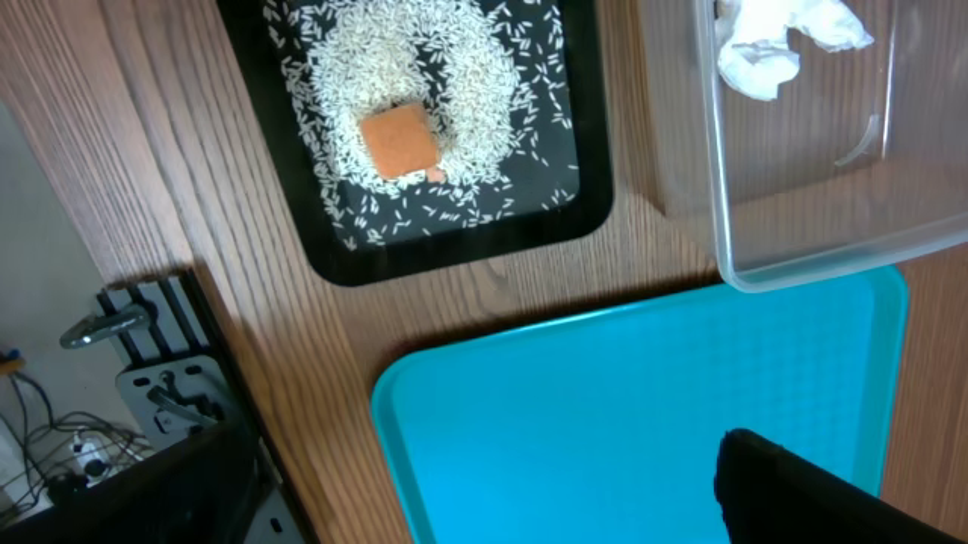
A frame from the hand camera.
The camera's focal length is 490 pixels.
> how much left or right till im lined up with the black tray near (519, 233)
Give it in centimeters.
2.2 centimeters right
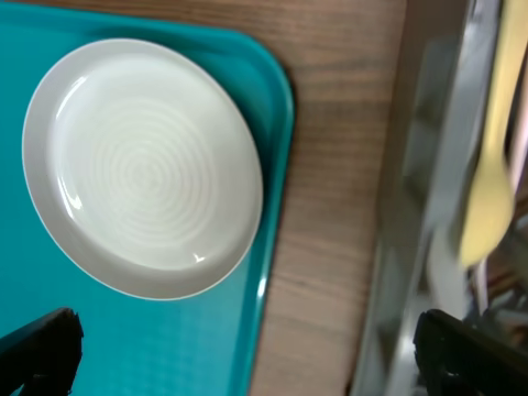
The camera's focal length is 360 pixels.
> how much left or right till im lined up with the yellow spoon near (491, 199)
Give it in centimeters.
10.8 centimeters right
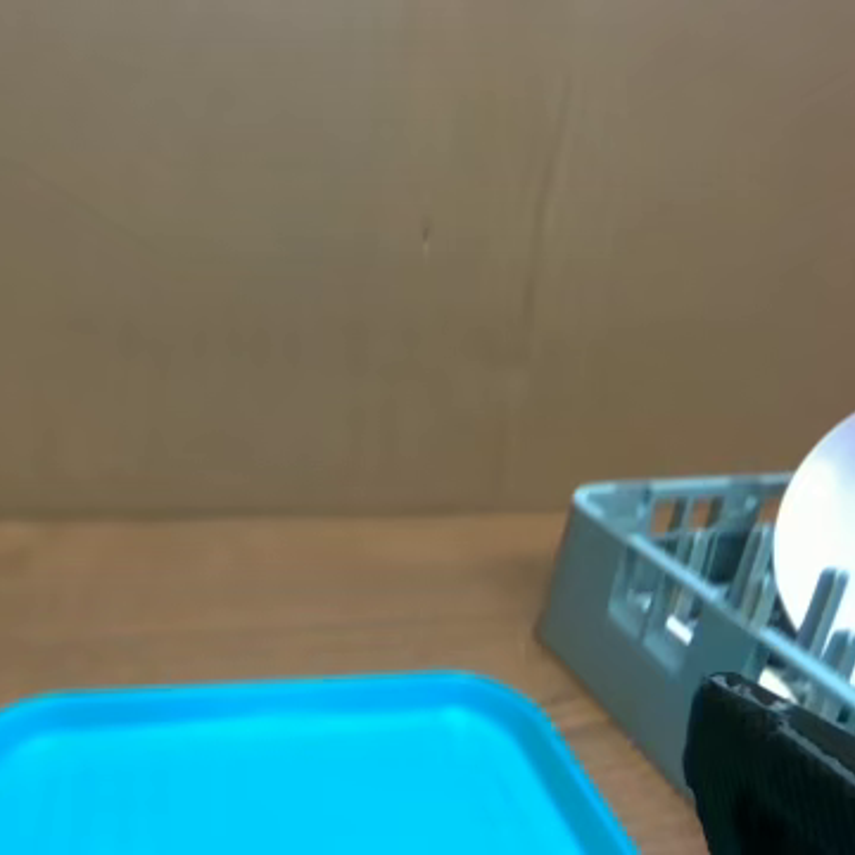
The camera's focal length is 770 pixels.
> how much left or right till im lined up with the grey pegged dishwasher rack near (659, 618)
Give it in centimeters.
18.3 centimeters right
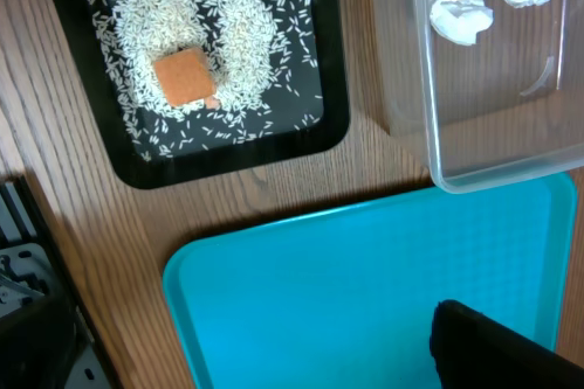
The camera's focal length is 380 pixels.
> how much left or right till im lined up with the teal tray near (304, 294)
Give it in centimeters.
5.4 centimeters right
